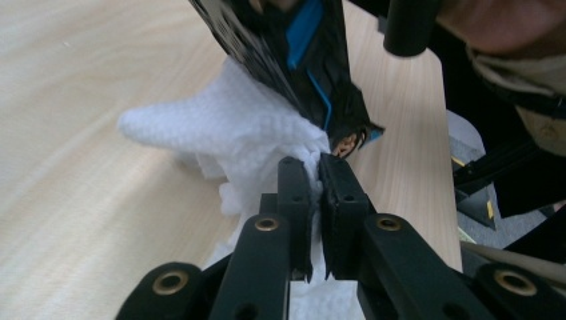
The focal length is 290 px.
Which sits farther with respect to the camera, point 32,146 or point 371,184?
point 371,184

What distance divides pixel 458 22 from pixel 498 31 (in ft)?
0.058

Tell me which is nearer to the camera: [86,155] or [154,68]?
[86,155]

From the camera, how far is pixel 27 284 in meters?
0.104

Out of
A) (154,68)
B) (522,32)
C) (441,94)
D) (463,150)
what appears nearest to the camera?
(522,32)

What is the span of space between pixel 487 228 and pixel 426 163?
4.382 feet

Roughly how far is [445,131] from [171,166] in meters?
0.252

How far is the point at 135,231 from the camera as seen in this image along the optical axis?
12.7 cm

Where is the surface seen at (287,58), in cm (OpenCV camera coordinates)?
(0.1, -2.6, 7.5)

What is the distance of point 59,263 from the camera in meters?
0.110

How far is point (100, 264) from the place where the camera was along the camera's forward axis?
0.115 metres

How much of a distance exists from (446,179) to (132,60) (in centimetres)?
24.7

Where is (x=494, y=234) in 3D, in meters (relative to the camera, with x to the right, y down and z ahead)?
(0.933, 0.326, 1.268)

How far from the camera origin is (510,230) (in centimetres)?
132.3

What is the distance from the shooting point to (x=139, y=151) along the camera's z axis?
5.86 inches

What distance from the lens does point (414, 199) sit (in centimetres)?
20.7

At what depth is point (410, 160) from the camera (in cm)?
23.1

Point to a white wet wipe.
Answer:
(232, 126)
